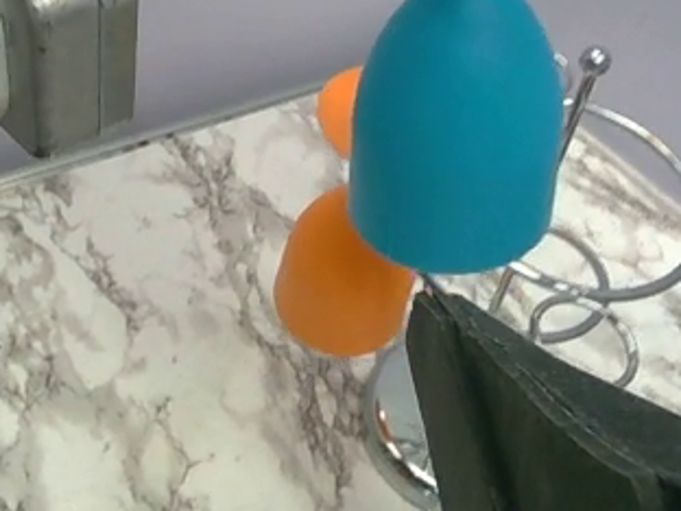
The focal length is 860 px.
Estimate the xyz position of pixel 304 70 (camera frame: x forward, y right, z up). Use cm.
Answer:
(90.3, -3.9, 19.6)

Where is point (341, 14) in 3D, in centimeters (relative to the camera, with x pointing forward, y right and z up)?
(87.5, 0.1, 24.9)

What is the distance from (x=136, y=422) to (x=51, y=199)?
0.750 feet

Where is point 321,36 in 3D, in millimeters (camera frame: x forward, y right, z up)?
(881, -20, 228)

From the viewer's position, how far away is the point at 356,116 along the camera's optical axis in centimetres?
32.5

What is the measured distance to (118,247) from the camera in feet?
2.231

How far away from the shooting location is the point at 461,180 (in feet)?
1.003

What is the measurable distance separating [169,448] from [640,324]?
384 mm

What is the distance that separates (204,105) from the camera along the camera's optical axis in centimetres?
85.4

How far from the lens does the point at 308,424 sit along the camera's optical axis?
1.977ft

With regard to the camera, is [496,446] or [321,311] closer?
[496,446]

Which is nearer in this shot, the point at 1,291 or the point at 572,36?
the point at 1,291

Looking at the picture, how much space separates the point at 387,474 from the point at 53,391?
235mm

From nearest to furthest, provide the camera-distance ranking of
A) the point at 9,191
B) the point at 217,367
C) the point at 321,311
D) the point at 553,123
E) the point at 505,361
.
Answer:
1. the point at 505,361
2. the point at 553,123
3. the point at 321,311
4. the point at 217,367
5. the point at 9,191

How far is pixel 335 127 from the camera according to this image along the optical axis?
41.2 cm

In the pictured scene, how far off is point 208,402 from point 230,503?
0.075m

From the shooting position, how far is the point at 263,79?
874 millimetres

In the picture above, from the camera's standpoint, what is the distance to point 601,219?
785mm

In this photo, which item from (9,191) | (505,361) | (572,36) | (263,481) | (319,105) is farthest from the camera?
(572,36)

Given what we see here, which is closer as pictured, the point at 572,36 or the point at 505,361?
the point at 505,361

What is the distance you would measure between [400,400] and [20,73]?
18.89 inches

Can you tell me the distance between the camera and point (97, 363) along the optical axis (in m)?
0.607

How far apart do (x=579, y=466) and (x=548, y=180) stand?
0.250 meters
